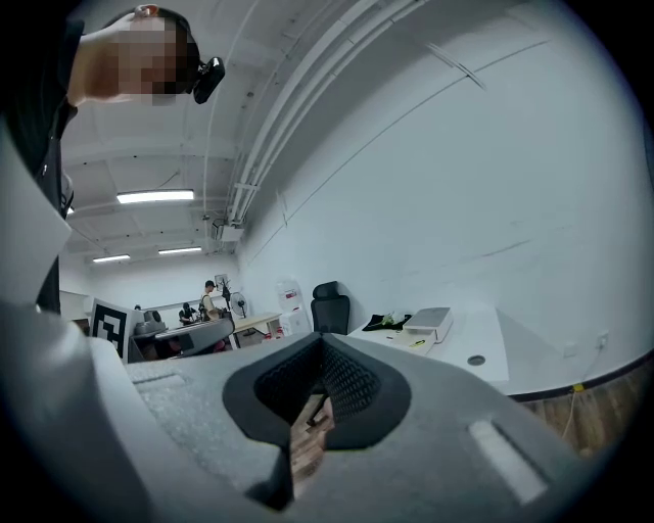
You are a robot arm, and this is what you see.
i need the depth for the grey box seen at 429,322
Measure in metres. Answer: approx. 0.654 metres
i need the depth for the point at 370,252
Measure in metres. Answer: approx. 1.206 metres
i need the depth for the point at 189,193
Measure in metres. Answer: approx. 1.683 metres
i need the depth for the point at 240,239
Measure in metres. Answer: approx. 4.338 metres
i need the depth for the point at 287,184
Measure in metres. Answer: approx. 2.028 metres
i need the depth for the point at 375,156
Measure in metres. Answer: approx. 1.039 metres
